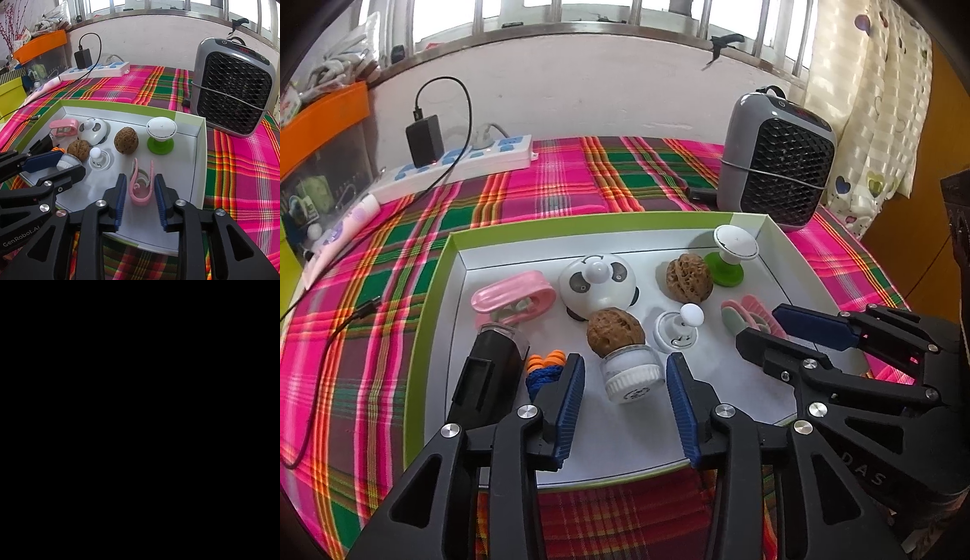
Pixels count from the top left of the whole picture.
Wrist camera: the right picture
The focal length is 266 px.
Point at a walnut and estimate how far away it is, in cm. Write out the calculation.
Location: (615, 331)
Edges: (586, 339), (638, 322)
Size in pixels = √((638 - 586)² + (339 - 322)²) = 55 px
Physical size ≈ 2.6 cm
Distance = focal length × physical size / size in pixels = 266 × 2.6 / 55 = 12.6 cm
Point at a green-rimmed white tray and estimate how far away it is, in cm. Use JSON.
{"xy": [426, 344], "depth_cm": 10.1}
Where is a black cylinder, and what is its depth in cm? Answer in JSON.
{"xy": [487, 370], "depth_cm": 10.1}
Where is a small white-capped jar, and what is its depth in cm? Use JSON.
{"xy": [630, 373], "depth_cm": 10.8}
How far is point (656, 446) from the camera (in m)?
0.110
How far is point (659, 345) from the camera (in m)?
0.136
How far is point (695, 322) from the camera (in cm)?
12.3
